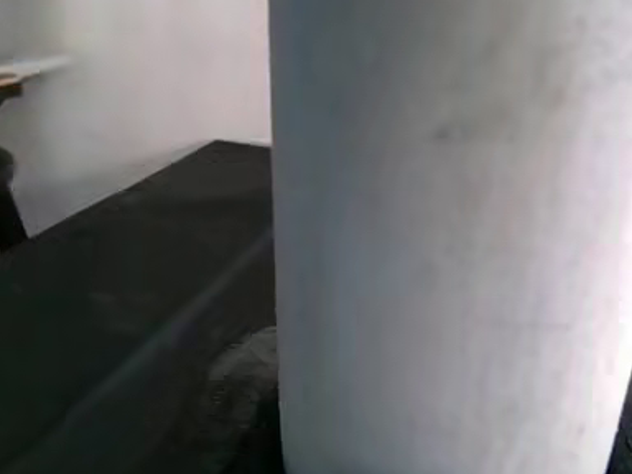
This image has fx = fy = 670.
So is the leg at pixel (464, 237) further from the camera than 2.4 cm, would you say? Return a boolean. True
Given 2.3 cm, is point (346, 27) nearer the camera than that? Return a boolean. False
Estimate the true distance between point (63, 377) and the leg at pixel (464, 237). 35.3 cm.
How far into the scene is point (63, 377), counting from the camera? 36.3 cm.
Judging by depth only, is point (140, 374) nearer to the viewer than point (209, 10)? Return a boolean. True
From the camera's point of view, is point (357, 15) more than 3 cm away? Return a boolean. True
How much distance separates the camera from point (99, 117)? 89.8 cm.
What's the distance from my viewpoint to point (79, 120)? 91.0 cm.
